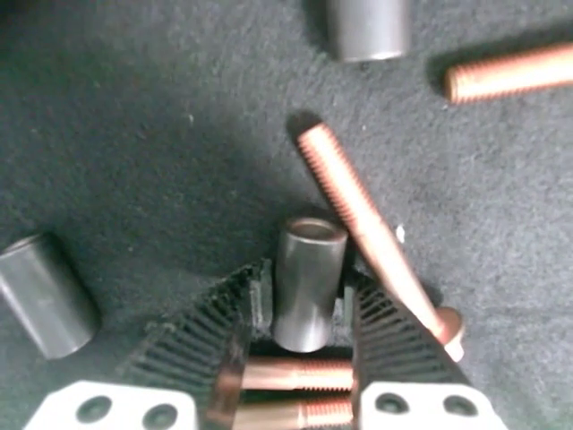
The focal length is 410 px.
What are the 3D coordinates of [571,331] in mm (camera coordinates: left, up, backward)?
(-107, -45, -150)

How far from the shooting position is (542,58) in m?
0.114

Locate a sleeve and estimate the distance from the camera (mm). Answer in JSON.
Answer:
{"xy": [309, 282], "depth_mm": 121}

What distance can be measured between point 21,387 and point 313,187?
0.155 m

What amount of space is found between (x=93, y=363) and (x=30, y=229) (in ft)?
0.199

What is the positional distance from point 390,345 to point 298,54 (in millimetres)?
83

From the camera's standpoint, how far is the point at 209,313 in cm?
10.4

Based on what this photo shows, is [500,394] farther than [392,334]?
Yes

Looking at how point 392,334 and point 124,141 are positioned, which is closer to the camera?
point 392,334

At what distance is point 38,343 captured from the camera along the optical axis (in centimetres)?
14.8

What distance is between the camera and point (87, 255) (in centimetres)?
15.0

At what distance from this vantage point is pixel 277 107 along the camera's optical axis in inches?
4.94

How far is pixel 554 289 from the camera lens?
14.4 centimetres

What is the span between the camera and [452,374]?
8.4cm

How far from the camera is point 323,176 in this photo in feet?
0.425

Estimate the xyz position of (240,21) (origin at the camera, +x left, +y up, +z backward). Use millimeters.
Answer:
(12, 55, -119)

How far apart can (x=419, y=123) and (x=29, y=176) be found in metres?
0.131
